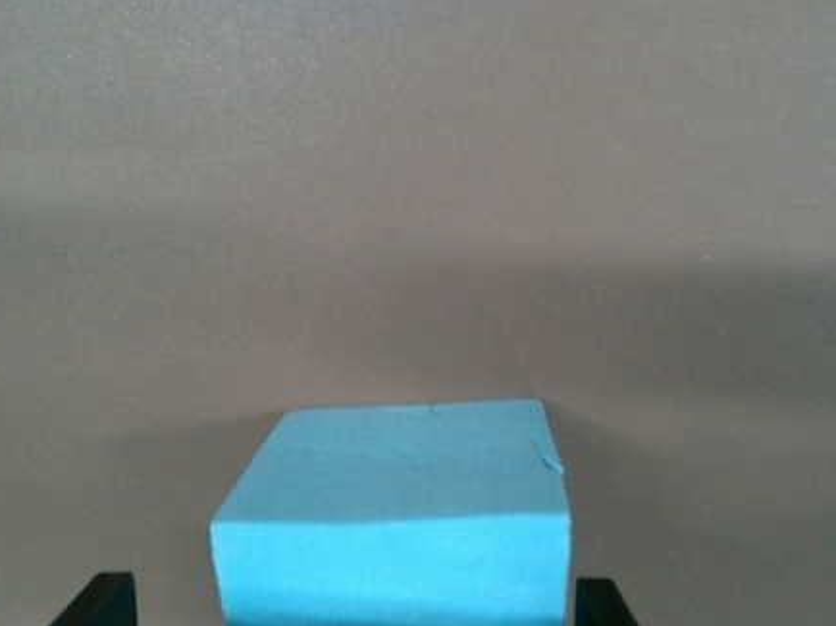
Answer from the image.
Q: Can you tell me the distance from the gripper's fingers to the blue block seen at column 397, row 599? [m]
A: 0.041 m
